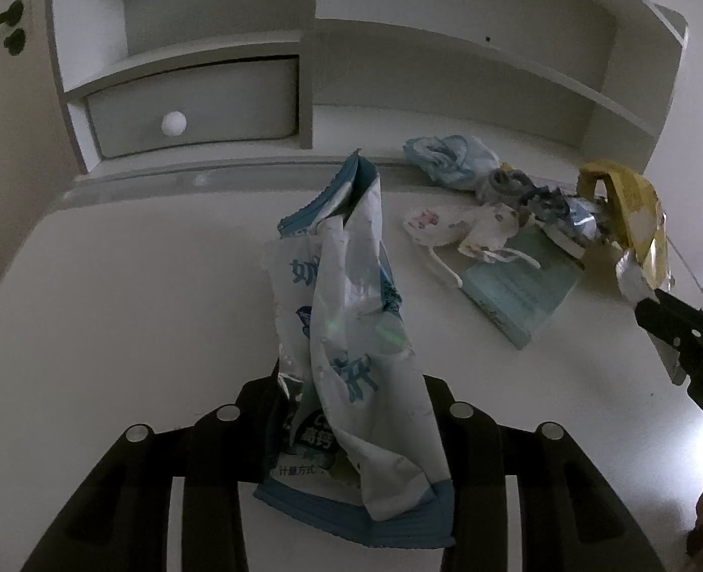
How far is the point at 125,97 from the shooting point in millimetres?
207

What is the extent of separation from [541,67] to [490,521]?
1.157 feet

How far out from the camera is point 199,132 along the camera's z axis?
263 mm

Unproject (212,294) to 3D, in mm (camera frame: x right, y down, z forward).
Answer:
(-84, 5, 176)

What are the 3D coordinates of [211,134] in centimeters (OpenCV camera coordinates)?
(-14.1, -15.4, 26.8)

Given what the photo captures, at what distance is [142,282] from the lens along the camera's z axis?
177 millimetres

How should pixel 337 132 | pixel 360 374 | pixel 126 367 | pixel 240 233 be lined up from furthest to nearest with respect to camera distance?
pixel 337 132 → pixel 240 233 → pixel 126 367 → pixel 360 374

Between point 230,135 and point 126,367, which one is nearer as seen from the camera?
point 126,367

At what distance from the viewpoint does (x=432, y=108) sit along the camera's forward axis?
0.392m

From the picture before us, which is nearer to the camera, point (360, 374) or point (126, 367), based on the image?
point (360, 374)

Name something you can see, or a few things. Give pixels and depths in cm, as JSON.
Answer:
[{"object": "crumpled white-and-blue snack bag", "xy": [345, 313], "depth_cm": 9.3}, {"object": "round knob", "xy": [173, 122], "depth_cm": 23.9}, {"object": "white desk", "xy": [112, 302], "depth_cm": 16.5}]

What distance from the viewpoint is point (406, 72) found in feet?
1.137

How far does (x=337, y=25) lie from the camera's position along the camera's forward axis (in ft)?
0.620

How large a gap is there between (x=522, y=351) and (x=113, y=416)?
0.779ft

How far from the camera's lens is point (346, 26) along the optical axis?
190 millimetres

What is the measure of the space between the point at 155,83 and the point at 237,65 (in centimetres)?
8.4

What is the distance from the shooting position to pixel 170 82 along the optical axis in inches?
8.30

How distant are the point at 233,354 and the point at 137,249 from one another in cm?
12.5
